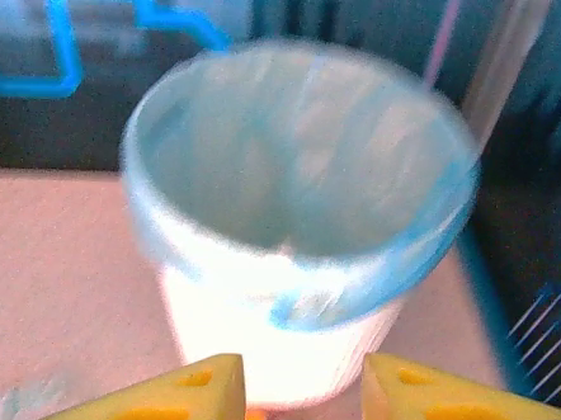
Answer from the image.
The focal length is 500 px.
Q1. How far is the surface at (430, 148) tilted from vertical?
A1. about 14°

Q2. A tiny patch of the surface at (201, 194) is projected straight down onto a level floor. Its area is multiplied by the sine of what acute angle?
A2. about 23°

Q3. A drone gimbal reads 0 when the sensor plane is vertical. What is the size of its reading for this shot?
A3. about 46°

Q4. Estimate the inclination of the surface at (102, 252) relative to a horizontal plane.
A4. about 0°

